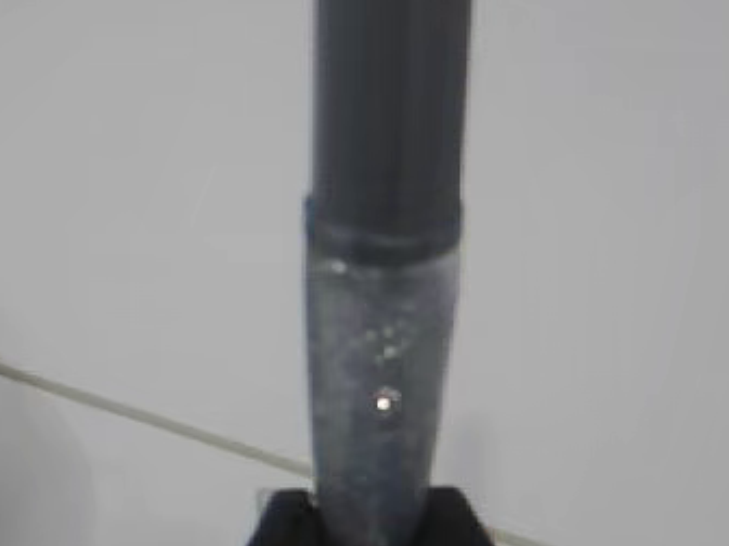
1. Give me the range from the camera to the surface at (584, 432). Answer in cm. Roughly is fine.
36 cm
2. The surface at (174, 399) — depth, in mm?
370 mm
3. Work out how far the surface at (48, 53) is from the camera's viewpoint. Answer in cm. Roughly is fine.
56 cm
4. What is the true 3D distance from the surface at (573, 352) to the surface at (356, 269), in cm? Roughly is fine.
30 cm
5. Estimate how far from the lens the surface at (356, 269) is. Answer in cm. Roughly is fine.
9 cm
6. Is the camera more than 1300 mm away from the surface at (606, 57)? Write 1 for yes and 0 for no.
0
